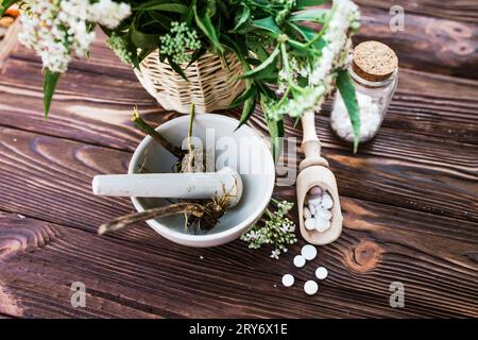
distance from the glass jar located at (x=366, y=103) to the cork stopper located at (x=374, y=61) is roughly 6.1 cm
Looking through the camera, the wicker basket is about 61.8 cm away.
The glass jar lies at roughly 67.3 cm from the camera.
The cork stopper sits 62.0 cm from the camera.
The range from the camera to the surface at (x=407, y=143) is 68.5 cm.
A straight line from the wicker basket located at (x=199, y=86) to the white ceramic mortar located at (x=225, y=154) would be 6.2 cm long.
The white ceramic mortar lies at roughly 63.5 cm from the camera.
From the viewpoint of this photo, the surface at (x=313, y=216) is 64.8 cm away.
